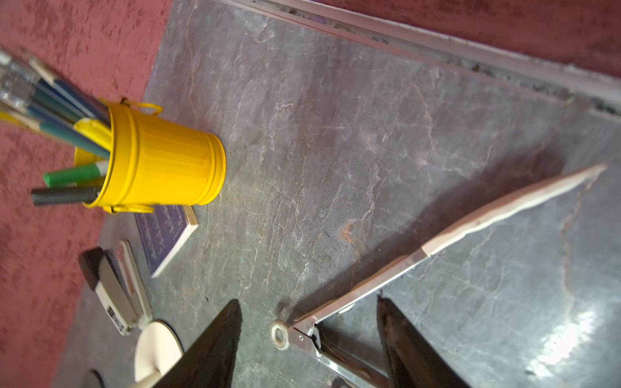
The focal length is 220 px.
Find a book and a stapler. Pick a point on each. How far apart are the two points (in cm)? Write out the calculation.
Book: pixel (167, 227), depth ≈ 31.8 cm
Stapler: pixel (111, 274), depth ≈ 34.5 cm
Gap across the image ≈ 13.0 cm
Depth gap = 34.5 - 31.8 = 2.7 cm
Distance = √(gap across the image² + depth gap²) = √(13.0² + 2.7²) = 13.3 cm
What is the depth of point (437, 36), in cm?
17.4
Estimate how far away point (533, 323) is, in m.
0.13
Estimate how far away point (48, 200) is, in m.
0.19
